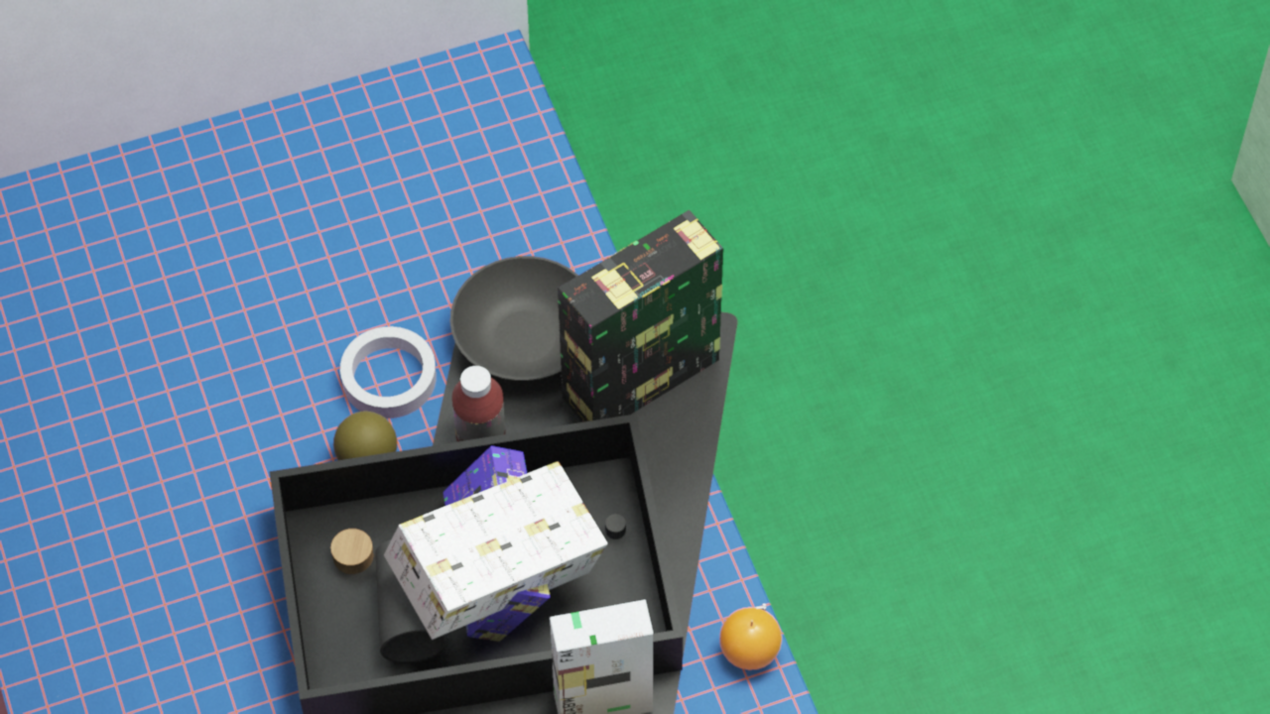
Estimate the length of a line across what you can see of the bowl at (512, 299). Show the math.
Actual size ≈ 13.8 cm
Edge pixels: (499, 377), (520, 255)
Size in pixels = √((520 − 499)² + (377 − 255)²) = 124 px
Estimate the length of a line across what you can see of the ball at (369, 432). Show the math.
Actual size ≈ 6.1 cm
Edge pixels: (334, 438), (393, 429)
Size in pixels = √((393 − 334)² + (438 − 429)²) = 60 px
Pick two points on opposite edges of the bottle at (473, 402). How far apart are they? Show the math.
Actual size ≈ 5.2 cm
Edge pixels: (452, 405), (502, 400)
Size in pixels = √((502 − 452)² + (405 − 400)²) = 50 px
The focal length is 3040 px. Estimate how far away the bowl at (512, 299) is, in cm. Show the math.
Depth = focal length × actual size / size in pixels = 3040 × 13.8 / 124 = 338.3 cm
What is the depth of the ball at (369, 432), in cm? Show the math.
Depth = focal length × actual size / size in pixels = 3040 × 6.1 / 60 = 309.1 cm
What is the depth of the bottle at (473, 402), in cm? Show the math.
Depth = focal length × actual size / size in pixels = 3040 × 5.2 / 50 = 316.2 cm
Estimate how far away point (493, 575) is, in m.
2.953
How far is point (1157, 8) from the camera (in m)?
4.655
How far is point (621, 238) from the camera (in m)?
4.431
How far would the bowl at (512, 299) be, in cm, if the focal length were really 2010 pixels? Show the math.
Depth = focal length × actual size / size in pixels = 2010 × 13.8 / 124 = 223.7 cm
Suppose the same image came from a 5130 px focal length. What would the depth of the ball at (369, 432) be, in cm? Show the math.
Depth = focal length × actual size / size in pixels = 5130 × 6.1 / 60 = 521.5 cm
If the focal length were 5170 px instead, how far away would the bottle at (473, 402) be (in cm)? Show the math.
Depth = focal length × actual size / size in pixels = 5170 × 5.2 / 50 = 537.7 cm
